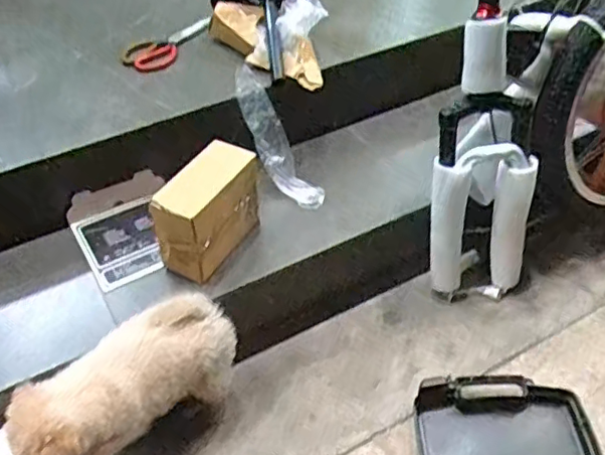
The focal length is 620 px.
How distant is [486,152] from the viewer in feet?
3.187

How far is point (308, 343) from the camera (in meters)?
1.087

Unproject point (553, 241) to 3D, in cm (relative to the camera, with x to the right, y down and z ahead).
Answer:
(47.3, 2.6, 115.9)

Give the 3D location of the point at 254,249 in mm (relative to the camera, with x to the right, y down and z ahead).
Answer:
(-82, 37, 1053)

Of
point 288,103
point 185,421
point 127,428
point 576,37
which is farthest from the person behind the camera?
point 288,103

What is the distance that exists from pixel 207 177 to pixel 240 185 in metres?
0.065

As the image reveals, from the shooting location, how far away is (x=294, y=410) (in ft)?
3.290

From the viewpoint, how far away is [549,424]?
3.114 ft

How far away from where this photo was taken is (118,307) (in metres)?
0.966

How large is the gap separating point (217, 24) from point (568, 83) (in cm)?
62.1

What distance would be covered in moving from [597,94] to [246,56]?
24.19 inches

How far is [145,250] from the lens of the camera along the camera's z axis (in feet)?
3.433

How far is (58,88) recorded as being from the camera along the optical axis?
3.493 feet

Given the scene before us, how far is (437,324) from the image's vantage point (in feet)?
3.602

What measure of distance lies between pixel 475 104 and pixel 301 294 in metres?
0.434

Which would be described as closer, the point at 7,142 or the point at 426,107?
the point at 7,142

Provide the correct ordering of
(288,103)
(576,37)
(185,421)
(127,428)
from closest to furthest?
1. (127,428)
2. (576,37)
3. (185,421)
4. (288,103)

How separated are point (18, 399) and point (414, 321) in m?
0.650

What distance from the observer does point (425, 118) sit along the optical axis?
1217 millimetres

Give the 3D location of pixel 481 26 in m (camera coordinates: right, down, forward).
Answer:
(0.259, -0.289, 0.888)

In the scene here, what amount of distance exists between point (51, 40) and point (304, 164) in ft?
1.665

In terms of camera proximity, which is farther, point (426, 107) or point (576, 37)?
point (426, 107)

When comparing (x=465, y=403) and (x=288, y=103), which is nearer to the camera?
(x=465, y=403)
